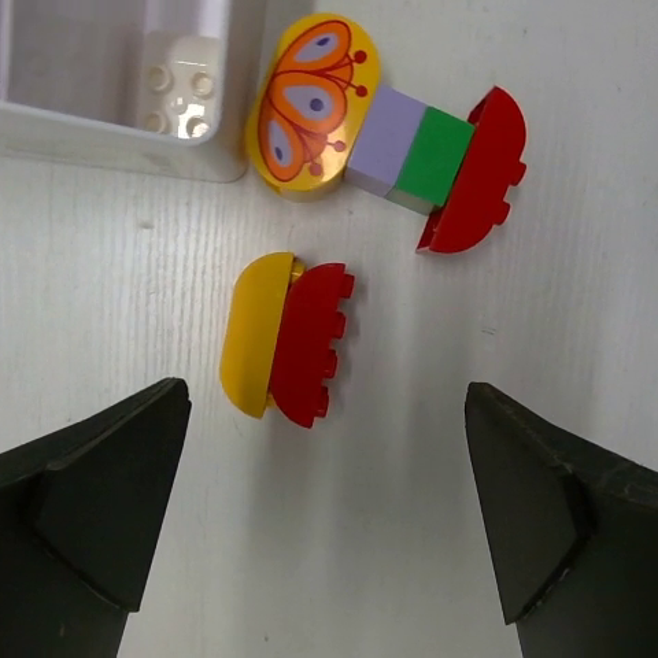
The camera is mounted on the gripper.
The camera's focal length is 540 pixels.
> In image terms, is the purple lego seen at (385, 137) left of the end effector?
No
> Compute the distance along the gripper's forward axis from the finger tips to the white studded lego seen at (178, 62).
About 125 millimeters
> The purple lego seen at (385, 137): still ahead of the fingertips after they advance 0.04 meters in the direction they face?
Yes
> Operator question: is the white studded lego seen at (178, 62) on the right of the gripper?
No
